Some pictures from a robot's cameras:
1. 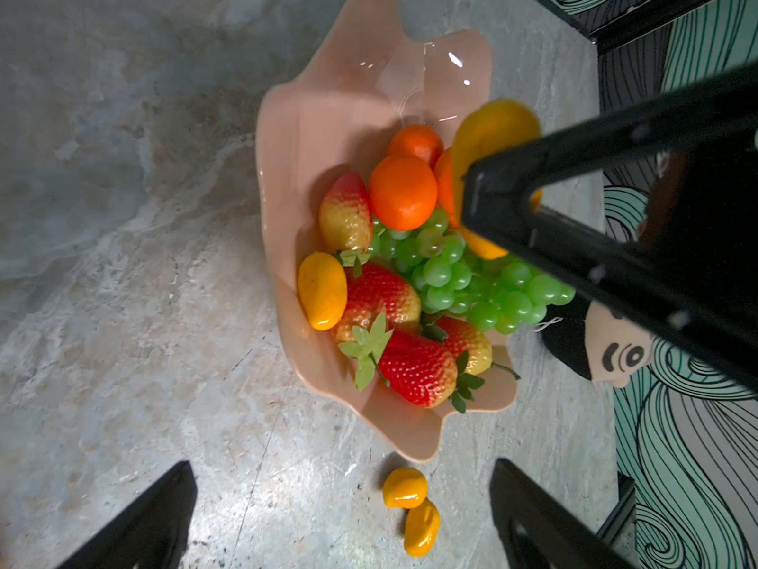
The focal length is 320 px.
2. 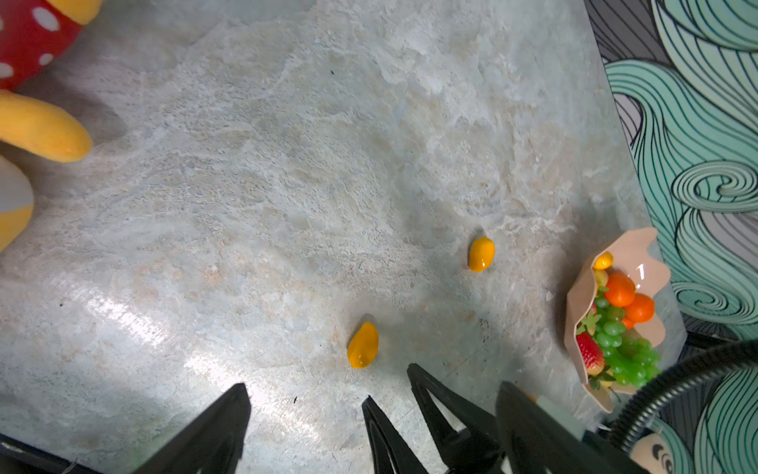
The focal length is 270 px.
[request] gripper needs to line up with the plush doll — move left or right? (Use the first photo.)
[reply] right
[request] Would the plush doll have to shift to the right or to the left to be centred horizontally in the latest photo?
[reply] right
